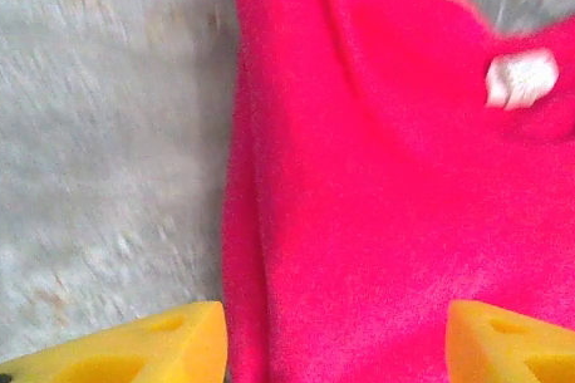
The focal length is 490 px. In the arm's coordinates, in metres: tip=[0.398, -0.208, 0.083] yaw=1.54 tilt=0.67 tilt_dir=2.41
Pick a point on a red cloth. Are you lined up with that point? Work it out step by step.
Red cloth: pixel (391, 199)
Spot straight below the gripper: (252, 275)
Error right in the picture: about 0.038 m
Error up in the picture: about 0.021 m
Picture right, in the arm's axes = (cos(yaw), sin(yaw)) = (cos(1.54), sin(1.54)) = (0.031, 1.000)
Picture up, in the arm's axes = (-sin(yaw), cos(yaw)) = (-1.000, 0.031)
Move = error right * picture right + error up * picture up = 0.038 * (0.031, 1.000) + 0.021 * (-1.000, 0.031) = (-0.020, 0.039) m
Goal = tip + move = (0.398, -0.208) + (-0.020, 0.039) = (0.378, -0.169) m
Length of the move = sqrt((-0.020)^2 + 0.039^2) = 0.044 m
Lined up (within 0.02 m)? 0.044 >= 0.02, so no
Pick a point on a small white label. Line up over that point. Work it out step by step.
Small white label: pixel (521, 79)
Spot straight below the gripper: (252, 275)
Error right in the picture: about 0.109 m
Error up in the picture: about 0.065 m
Picture right, in the arm's axes = (cos(yaw), sin(yaw)) = (cos(1.54), sin(1.54)) = (0.031, 1.000)
Picture up, in the arm's axes = (-sin(yaw), cos(yaw)) = (-1.000, 0.031)
Move = error right * picture right + error up * picture up = 0.109 * (0.031, 1.000) + 0.065 * (-1.000, 0.031) = (-0.062, 0.111) m
Goal = tip + move = (0.398, -0.208) + (-0.062, 0.111) = (0.336, -0.097) m
Length of the move = sqrt((-0.062)^2 + 0.111^2) = 0.127 m
Already lined up (within 0.02 m)? 0.127 >= 0.02, so no
